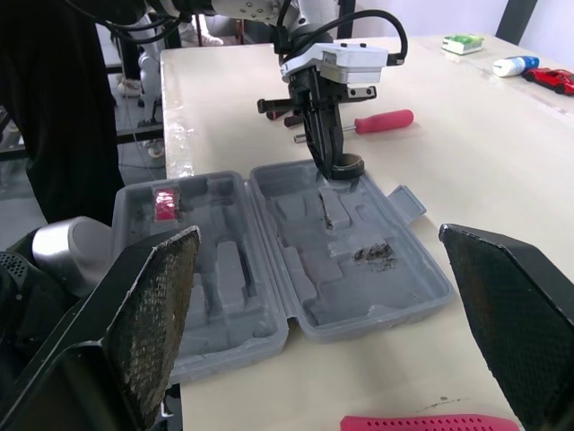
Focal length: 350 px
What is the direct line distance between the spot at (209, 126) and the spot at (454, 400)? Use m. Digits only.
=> 0.410
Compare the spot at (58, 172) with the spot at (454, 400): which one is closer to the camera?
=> spot at (454, 400)
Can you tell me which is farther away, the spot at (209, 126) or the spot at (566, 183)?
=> spot at (209, 126)
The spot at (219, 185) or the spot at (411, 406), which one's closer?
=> spot at (411, 406)
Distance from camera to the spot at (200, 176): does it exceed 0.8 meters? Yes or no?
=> no
